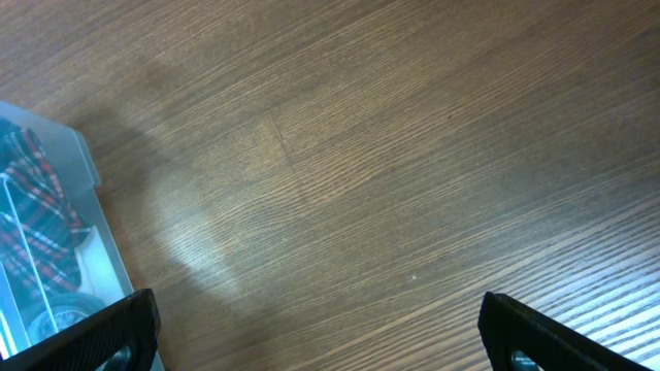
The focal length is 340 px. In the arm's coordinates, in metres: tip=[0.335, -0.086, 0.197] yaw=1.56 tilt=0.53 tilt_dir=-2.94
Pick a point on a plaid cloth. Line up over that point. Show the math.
Plaid cloth: pixel (56, 230)
Spot straight below the gripper: (356, 243)
Error right in the image ≈ -0.249 m
Error up in the image ≈ 0.009 m
Image right, in the arm's axes = (cos(yaw), sin(yaw)) = (cos(1.56), sin(1.56)) = (0.011, 1.000)
Image up, in the arm's axes = (-sin(yaw), cos(yaw)) = (-1.000, 0.011)
Move = error right · image right + error up · image up = -0.249 · (0.011, 1.000) + 0.009 · (-1.000, 0.011) = (-0.012, -0.249) m
Goal = tip + move = (0.335, -0.086) + (-0.012, -0.249) = (0.323, -0.335) m
Length of the move = √((-0.012)² + (-0.249)²) = 0.249 m
Lined up before the move (within 0.02 m)? 0.249 ≥ 0.02, so no
